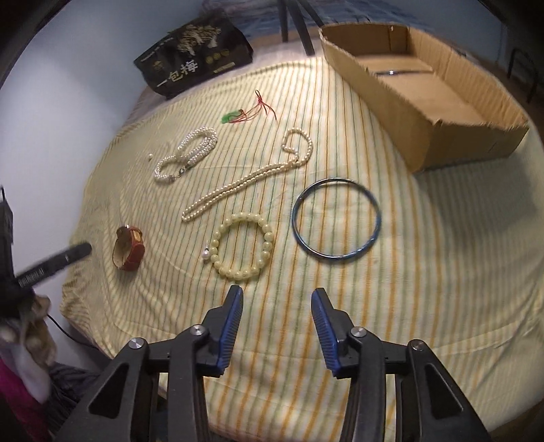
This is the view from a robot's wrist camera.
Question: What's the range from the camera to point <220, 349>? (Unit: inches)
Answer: 2.7 in

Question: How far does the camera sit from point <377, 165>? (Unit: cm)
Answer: 16.0 cm

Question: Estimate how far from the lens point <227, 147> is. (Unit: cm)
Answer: 22.6 cm

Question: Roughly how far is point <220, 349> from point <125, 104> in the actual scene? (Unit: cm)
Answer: 73.6 cm

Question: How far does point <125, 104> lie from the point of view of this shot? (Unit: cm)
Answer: 43.7 cm

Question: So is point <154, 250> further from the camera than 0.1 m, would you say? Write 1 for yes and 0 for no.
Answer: 1

